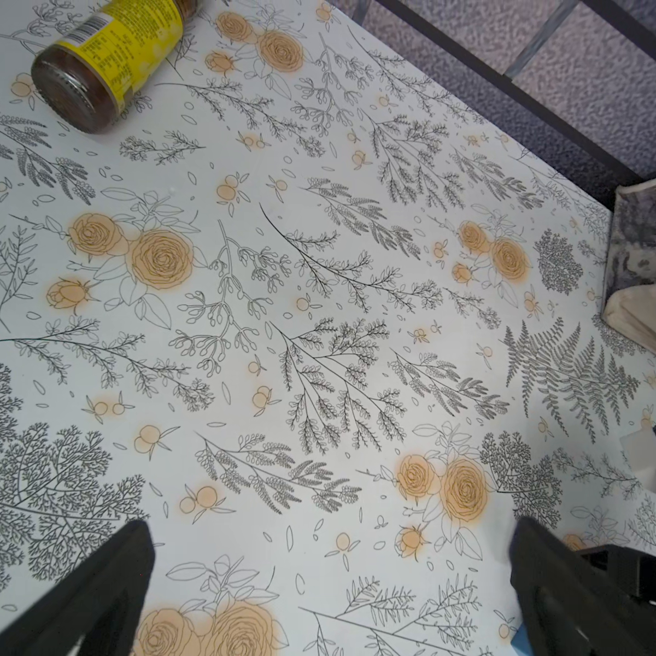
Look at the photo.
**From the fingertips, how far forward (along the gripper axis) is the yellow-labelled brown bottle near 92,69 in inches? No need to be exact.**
about 7 in

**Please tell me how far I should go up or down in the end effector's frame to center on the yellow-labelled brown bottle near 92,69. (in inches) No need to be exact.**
5 in up

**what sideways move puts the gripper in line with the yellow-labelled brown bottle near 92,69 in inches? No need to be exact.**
5 in left

